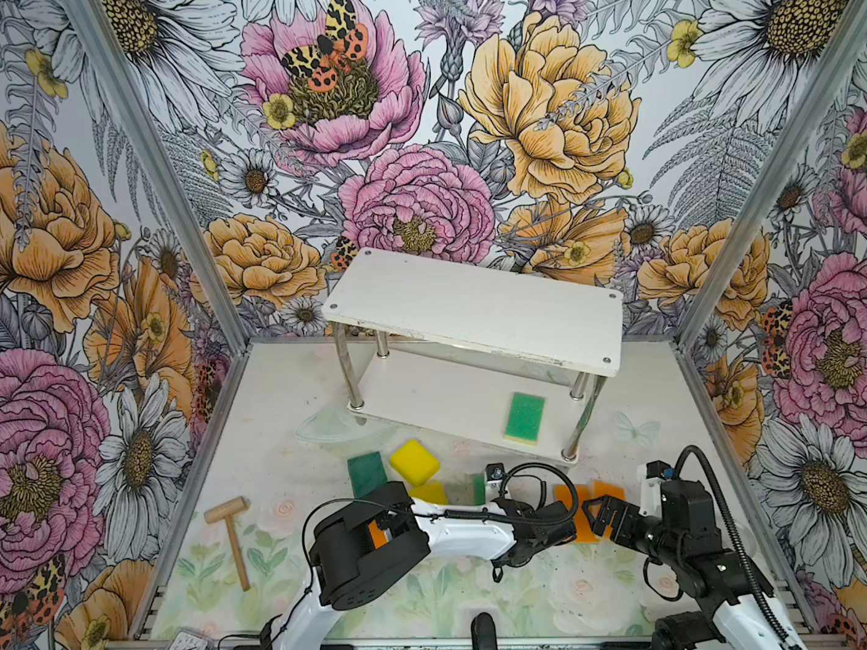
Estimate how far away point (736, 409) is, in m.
1.080
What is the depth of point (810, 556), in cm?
86.1
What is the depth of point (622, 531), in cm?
72.8
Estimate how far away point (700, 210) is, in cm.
102.0
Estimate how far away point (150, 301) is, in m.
0.909
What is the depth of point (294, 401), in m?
1.123
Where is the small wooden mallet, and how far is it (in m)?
(215, 512), 0.910 m
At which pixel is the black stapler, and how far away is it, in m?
(483, 628), 0.764 m
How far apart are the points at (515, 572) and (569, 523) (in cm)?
20.0
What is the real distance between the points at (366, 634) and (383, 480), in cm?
27.3
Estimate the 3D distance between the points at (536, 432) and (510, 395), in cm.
11.0
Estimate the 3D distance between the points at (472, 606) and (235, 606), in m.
0.416
